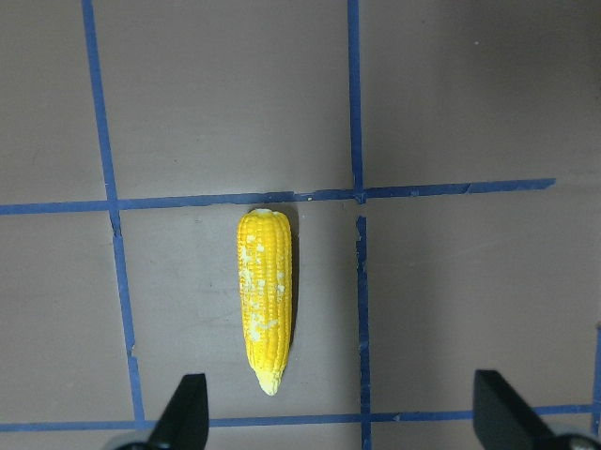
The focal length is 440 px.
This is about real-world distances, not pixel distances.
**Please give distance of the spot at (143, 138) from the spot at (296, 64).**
Around 15.9 centimeters, point to point.

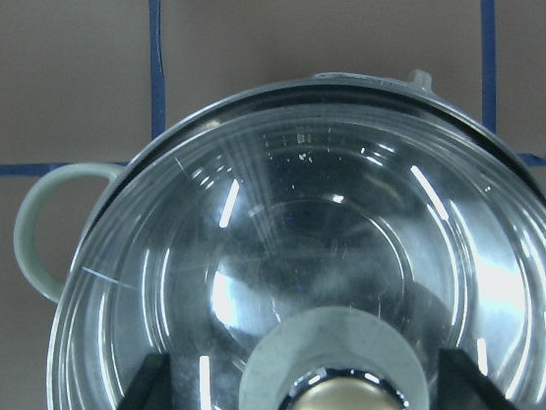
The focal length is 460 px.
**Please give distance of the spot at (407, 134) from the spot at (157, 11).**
Around 21.7 centimeters, point to point.

